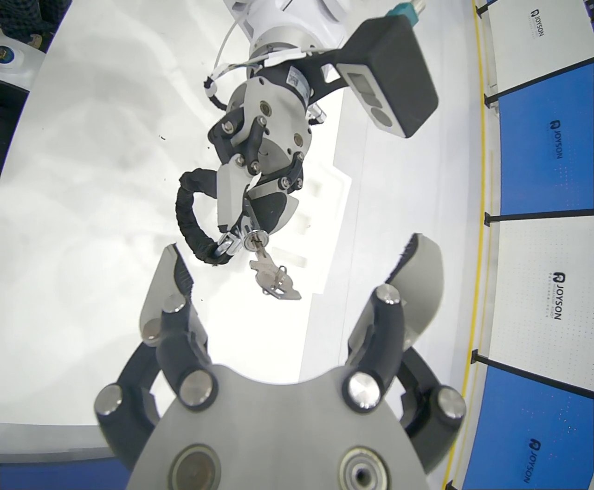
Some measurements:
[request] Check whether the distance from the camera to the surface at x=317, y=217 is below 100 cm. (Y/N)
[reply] Y.
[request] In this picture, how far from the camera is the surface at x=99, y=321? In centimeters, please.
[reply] 35.0 cm.
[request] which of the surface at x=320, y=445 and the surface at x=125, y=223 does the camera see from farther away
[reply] The surface at x=125, y=223.
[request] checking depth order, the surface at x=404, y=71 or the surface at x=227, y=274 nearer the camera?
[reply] The surface at x=404, y=71.
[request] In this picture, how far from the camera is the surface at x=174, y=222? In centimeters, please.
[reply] 40.9 cm.
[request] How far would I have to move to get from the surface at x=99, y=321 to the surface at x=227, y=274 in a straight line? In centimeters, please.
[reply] 22.4 cm.
